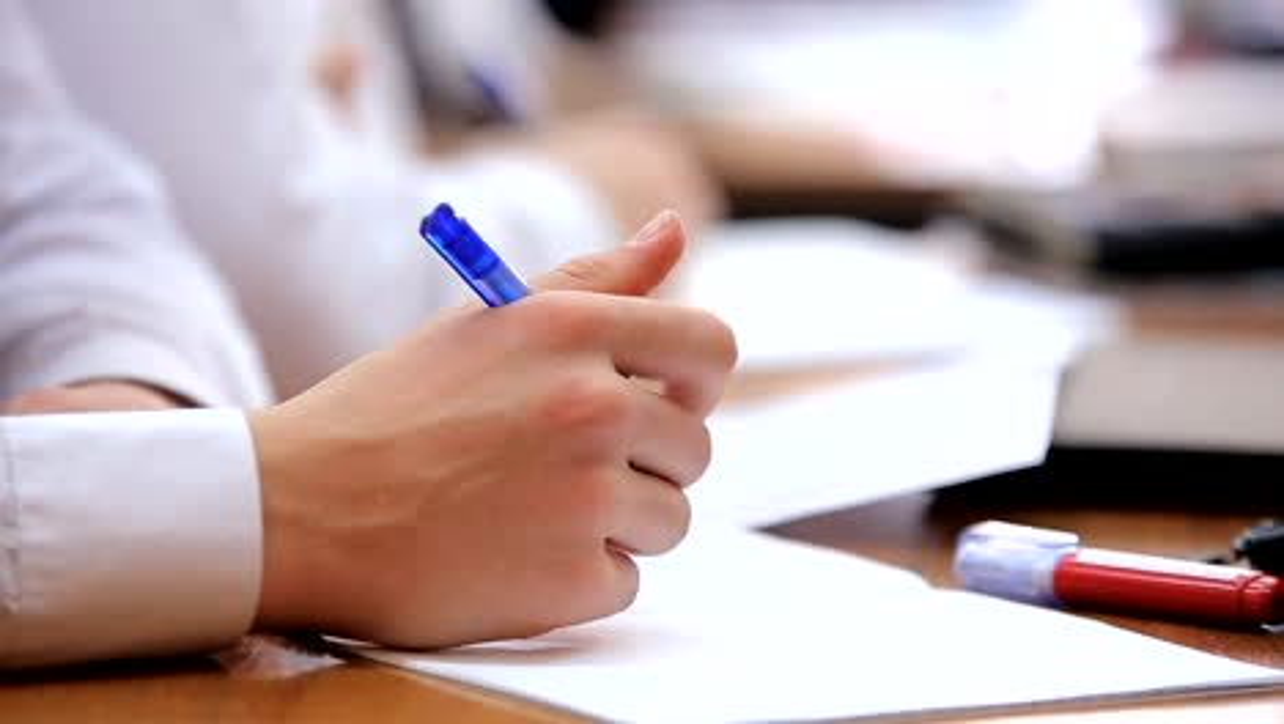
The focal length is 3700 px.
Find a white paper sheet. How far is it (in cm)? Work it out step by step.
Position in the image: (873, 440)
Opposite edges: (692, 489), (1054, 401)
Apparent size = sqrt((1054 - 692)^2 + (489 - 401)^2) = 373 px
Physical size: about 11.3 cm
Distance from the camera = focal length * physical size / apparent size = 3700 * 11.3 / 373 = 112.1 cm
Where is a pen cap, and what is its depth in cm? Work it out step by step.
Position in the image: (1011, 560)
Opposite edges: (956, 558), (1076, 549)
Apparent size = sqrt((1076 - 956)^2 + (558 - 549)^2) = 120 px
Physical size: about 3.2 cm
Distance from the camera = focal length * physical size / apparent size = 3700 * 3.2 / 120 = 98.7 cm
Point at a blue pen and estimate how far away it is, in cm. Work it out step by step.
Position in the image: (470, 256)
Opposite edges: (429, 215), (514, 300)
Apparent size = sqrt((514 - 429)^2 + (300 - 215)^2) = 120 px
Physical size: about 2.9 cm
Distance from the camera = focal length * physical size / apparent size = 3700 * 2.9 / 120 = 89.4 cm
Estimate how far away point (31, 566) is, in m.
0.880
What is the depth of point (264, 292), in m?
1.517
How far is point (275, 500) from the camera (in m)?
0.896
